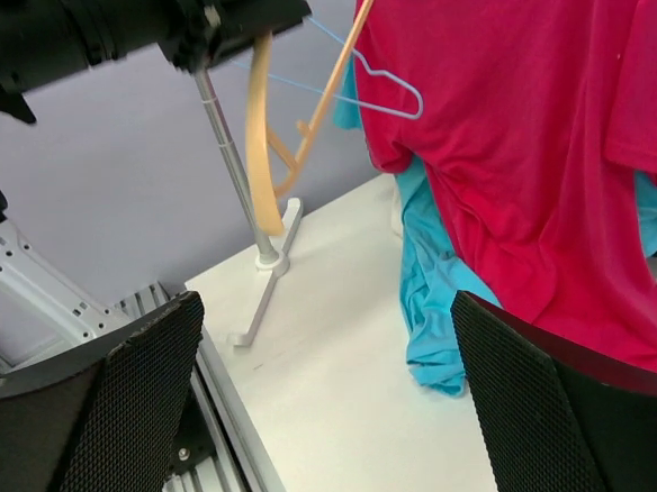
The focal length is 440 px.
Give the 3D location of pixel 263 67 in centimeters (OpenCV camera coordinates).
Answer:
(-4.6, -12.6, 31.1)

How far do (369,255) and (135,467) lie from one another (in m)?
0.672

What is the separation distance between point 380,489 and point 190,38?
457 millimetres

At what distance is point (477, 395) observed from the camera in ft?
0.409

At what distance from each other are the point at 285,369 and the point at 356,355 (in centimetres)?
10.2

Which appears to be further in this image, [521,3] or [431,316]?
[431,316]

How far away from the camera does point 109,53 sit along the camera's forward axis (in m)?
0.259

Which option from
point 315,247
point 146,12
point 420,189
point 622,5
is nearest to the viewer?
point 146,12

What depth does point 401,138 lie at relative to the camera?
620 mm

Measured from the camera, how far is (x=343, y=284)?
72.3 cm

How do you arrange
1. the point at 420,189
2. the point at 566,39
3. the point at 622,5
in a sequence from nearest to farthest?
the point at 622,5 → the point at 566,39 → the point at 420,189

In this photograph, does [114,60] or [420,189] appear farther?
[420,189]

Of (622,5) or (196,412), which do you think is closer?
(622,5)

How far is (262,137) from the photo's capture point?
0.312 meters

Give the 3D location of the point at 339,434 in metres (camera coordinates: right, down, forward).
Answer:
(0.013, 0.226, 0.526)

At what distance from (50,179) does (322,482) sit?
0.601 m

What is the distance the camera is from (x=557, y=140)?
0.471 metres

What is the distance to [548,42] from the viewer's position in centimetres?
42.7

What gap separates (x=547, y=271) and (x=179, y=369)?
0.517 metres

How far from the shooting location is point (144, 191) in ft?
2.507

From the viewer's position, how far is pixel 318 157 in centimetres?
90.4

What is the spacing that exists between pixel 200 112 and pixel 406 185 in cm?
36.8

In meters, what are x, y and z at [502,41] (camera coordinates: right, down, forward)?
(0.186, -0.219, 0.465)
